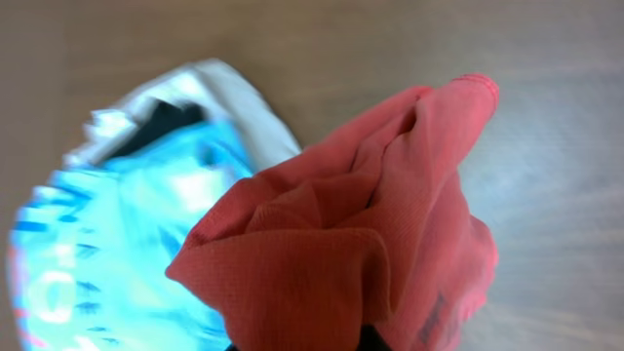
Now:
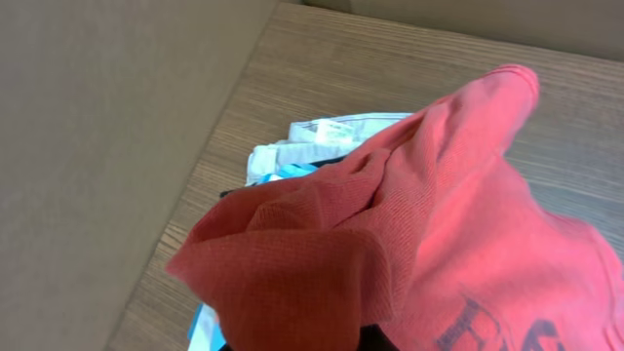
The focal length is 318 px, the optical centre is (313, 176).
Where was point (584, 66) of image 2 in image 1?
out of view
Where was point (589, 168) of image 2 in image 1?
[375, 62]
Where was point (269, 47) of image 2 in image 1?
[85, 52]
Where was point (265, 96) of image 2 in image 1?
[96, 102]
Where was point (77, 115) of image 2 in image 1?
out of view
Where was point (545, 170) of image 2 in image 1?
[339, 79]
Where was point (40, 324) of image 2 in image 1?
out of view
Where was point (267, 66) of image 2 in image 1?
[89, 72]
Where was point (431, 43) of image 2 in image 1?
out of view
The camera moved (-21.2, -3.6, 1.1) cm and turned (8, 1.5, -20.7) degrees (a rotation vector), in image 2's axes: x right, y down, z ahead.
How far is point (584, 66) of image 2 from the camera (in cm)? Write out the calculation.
Match in image 1: out of view, so can't triangulate
Depth by eye ~ 37.0 cm
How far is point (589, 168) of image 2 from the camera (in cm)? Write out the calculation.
Match in image 1: (375, 62)
Lens distortion: small
Without the rotation = (375, 62) rotated by (-8, -1.5, 20.7) degrees = (392, 136)
Parallax in x = 392 - 589 = -197 px
Pixels from centre = 392 - 313 = 79 px
Depth = (focal length * move right - pixels from centre * move ahead) / parallax = (318 * (-21.2) - 79 * 1.1) / (-197) = (-6741.6 - 86.9) / (-197) = -6828.5 / (-197) = 34.7 cm
